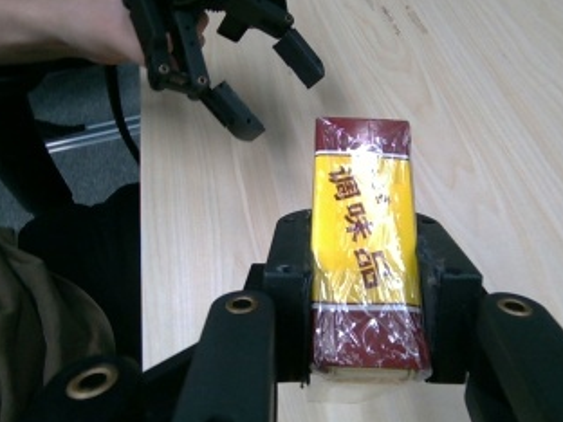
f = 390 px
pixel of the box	<363, 166>
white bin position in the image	Not found
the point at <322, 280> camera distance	0.082 m
